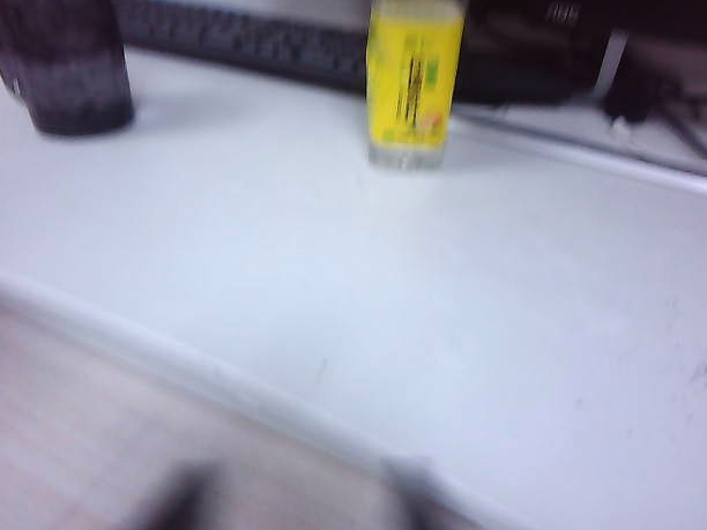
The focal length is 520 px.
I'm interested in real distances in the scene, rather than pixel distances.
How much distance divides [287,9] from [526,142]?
342 millimetres

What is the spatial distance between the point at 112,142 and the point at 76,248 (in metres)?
0.131

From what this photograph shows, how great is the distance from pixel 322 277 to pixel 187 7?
495 mm

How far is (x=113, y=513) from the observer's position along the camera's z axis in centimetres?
18.7

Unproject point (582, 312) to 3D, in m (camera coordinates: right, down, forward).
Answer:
(0.118, 0.024, 0.271)

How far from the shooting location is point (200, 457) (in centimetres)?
20.7

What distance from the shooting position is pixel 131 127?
41.1cm

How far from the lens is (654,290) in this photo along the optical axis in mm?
287

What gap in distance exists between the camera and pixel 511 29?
0.491 metres

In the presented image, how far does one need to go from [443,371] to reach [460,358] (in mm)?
12

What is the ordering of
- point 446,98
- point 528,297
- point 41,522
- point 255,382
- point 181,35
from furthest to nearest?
1. point 181,35
2. point 446,98
3. point 528,297
4. point 255,382
5. point 41,522

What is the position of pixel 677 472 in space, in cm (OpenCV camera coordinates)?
(12.4, 8.0, 20.1)

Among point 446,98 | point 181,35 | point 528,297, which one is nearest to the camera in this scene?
point 528,297

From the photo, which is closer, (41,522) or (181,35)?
(41,522)

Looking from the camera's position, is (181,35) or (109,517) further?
(181,35)

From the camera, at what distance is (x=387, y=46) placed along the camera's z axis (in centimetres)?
32.3

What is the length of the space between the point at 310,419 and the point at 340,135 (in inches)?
10.48

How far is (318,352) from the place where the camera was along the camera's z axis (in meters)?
0.240

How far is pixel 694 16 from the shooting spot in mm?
364

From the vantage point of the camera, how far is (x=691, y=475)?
20.1cm

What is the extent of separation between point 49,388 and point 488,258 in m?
0.228

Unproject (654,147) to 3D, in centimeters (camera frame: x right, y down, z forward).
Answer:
(24.5, -9.6, 42.7)

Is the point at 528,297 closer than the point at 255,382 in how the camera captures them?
No
